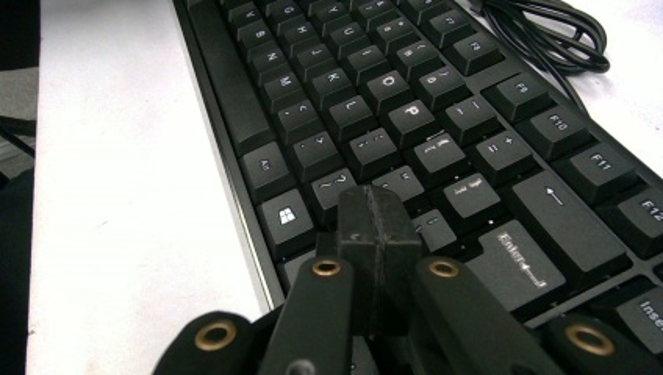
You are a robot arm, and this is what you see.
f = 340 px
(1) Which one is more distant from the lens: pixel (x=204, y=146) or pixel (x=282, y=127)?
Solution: pixel (x=204, y=146)
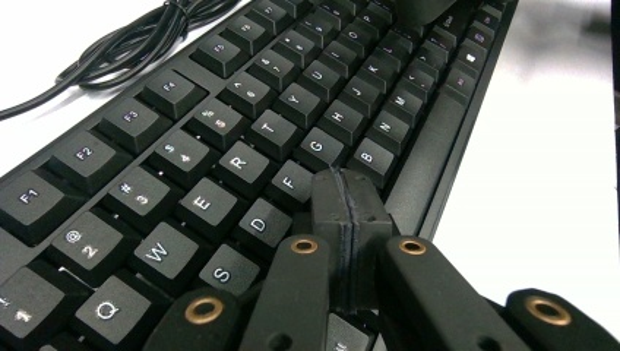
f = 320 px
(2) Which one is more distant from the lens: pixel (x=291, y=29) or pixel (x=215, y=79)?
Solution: pixel (x=291, y=29)
